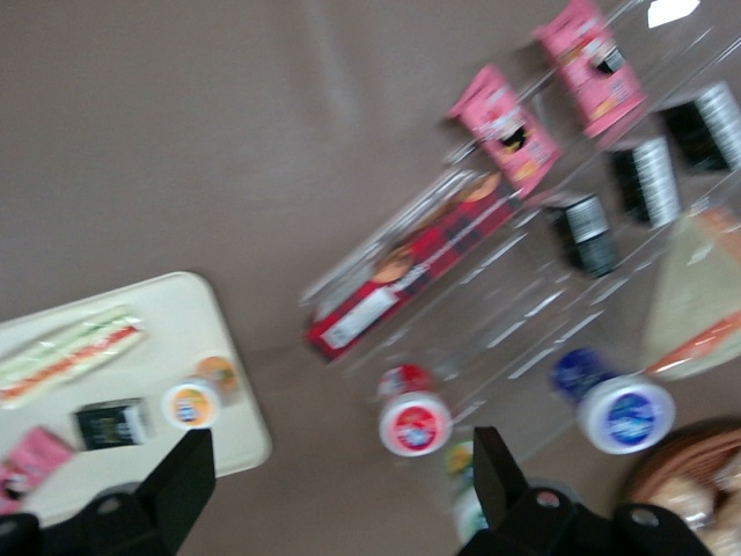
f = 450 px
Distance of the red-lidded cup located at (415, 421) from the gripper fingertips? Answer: 9.5 inches
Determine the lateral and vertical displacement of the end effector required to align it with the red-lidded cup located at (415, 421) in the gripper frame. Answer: 1.7 inches to the right, then 3.8 inches down
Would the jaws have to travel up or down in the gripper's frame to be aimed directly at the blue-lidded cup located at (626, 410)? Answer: down
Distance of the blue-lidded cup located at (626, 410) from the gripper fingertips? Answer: 10.0 inches
